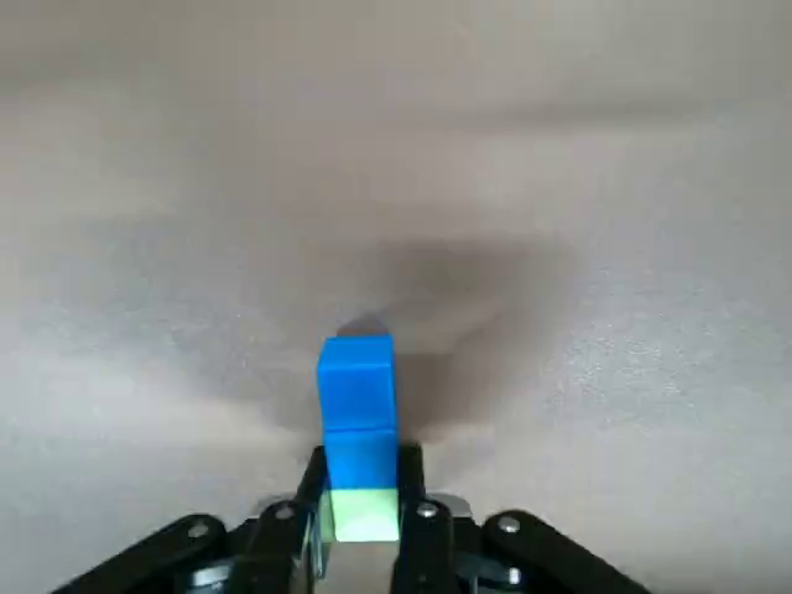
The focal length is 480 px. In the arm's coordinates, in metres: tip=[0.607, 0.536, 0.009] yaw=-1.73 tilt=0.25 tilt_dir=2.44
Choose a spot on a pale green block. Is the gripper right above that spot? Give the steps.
Pale green block: at (366, 514)
Where the gripper would land: (371, 466)
Error right in the image ~ 0.004 m
Error up in the image ~ 0.003 m
Image right, in the arm's axes = (cos(yaw), sin(yaw)) = (cos(-1.73), sin(-1.73)) = (-0.159, -0.987)
Image up, in the arm's axes = (-sin(yaw), cos(yaw)) = (0.987, -0.159)
Move = error right * image right + error up * image up = 0.004 * (-0.159, -0.987) + 0.003 * (0.987, -0.159) = (0.002, -0.004) m
New position = tip + move = (0.607, 0.536) + (0.002, -0.004) = (0.609, 0.532) m
Length of the move = sqrt(0.002**2 + (-0.004)**2) = 0.004 m
Lined up (within 0.02 m)? 0.004 < 0.02, so yes
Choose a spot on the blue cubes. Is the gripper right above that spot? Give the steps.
Blue cubes: at (359, 397)
Where the gripper would land: (371, 466)
Error right in the image ~ 0.002 m
Error up in the image ~ 0.039 m
Image right, in the arm's axes = (cos(yaw), sin(yaw)) = (cos(-1.73), sin(-1.73)) = (-0.159, -0.987)
Image up, in the arm's axes = (-sin(yaw), cos(yaw)) = (0.987, -0.159)
Move = error right * image right + error up * image up = 0.002 * (-0.159, -0.987) + 0.039 * (0.987, -0.159) = (0.038, -0.008) m
New position = tip + move = (0.607, 0.536) + (0.038, -0.008) = (0.645, 0.528) m
Length of the move = sqrt(0.038**2 + (-0.008)**2) = 0.039 m
Lined up (within 0.02 m)? 0.039 >= 0.02, so no
